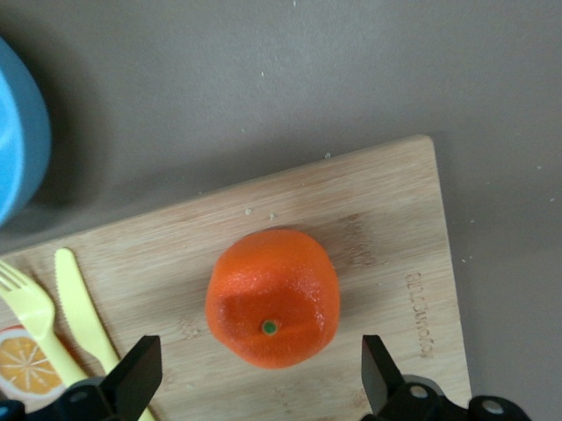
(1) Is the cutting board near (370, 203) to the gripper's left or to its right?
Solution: right
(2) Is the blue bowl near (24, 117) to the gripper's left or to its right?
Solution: left
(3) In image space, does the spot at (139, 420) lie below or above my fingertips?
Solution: below
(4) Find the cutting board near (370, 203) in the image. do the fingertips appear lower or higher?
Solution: lower
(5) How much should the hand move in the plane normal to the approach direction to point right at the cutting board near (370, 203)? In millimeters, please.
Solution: 63 to the right; 65 up
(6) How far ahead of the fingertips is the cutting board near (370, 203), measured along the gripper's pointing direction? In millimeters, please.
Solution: 48
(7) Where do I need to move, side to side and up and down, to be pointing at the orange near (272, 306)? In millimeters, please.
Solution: 5 to the right; 17 up
